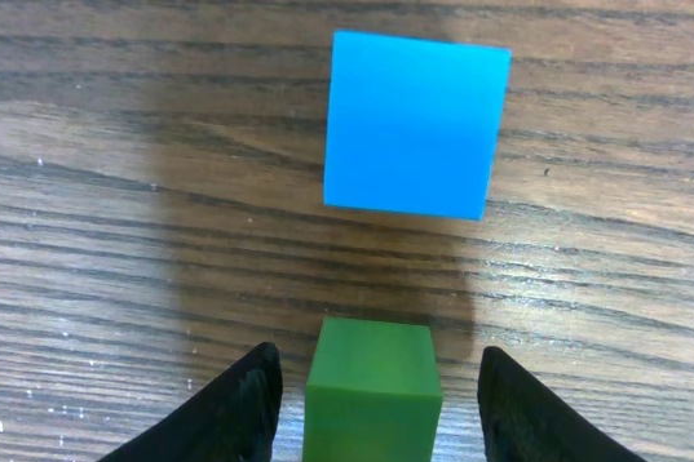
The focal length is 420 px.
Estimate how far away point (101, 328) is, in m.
0.104
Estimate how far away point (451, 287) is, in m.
0.100
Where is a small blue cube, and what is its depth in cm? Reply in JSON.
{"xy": [418, 89], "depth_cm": 6.2}
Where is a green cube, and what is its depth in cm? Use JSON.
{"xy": [374, 391], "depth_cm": 7.8}
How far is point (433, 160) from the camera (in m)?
0.064
